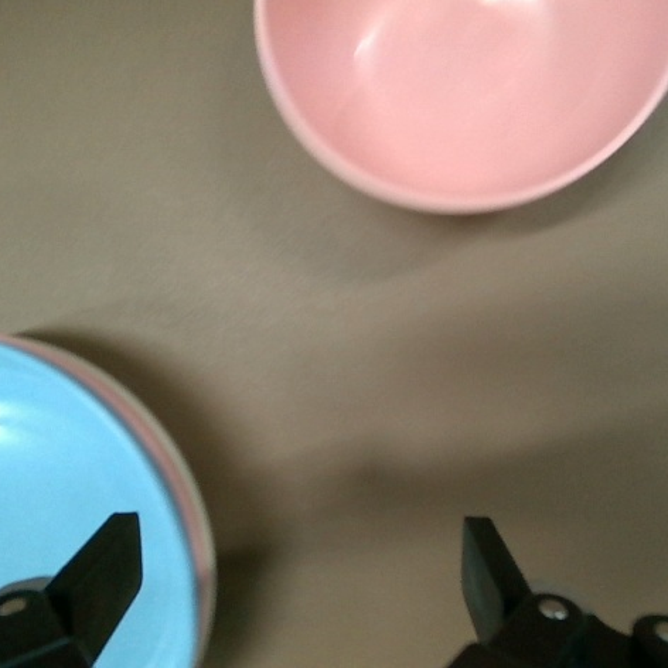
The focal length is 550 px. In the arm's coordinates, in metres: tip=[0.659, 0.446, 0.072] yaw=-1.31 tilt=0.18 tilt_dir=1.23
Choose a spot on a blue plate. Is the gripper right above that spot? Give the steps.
Blue plate: at (10, 463)
Going straight down, the gripper lands at: (342, 467)
Offset right in the image ≈ -0.145 m
Offset up in the image ≈ 0.003 m
Image right, in the arm's axes = (cos(yaw), sin(yaw)) = (cos(-1.31), sin(-1.31)) = (0.258, -0.966)
Image up, in the arm's axes = (-sin(yaw), cos(yaw)) = (0.966, 0.258)
Move = offset right · image right + offset up · image up = -0.145 · (0.258, -0.966) + 0.003 · (0.966, 0.258) = (-0.035, 0.141) m
Target = tip + move = (0.659, 0.446) + (-0.035, 0.141) = (0.624, 0.587) m
Length of the move = √((-0.035)² + 0.141²) = 0.145 m
Lined up (within 0.02 m)? 0.145 ≥ 0.02, so no
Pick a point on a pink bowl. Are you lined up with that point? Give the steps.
Pink bowl: at (447, 101)
Going straight down, the gripper lands at: (342, 467)
Offset right in the image ≈ 0.046 m
Offset up in the image ≈ 0.149 m
Image right, in the arm's axes = (cos(yaw), sin(yaw)) = (cos(-1.31), sin(-1.31)) = (0.258, -0.966)
Image up, in the arm's axes = (-sin(yaw), cos(yaw)) = (0.966, 0.258)
Move = offset right · image right + offset up · image up = 0.046 · (0.258, -0.966) + 0.149 · (0.966, 0.258) = (0.156, -0.006) m
Target = tip + move = (0.659, 0.446) + (0.156, -0.006) = (0.815, 0.440) m
Length of the move = √(0.156² + (-0.006)²) = 0.156 m
Lined up (within 0.02 m)? 0.156 ≥ 0.02, so no
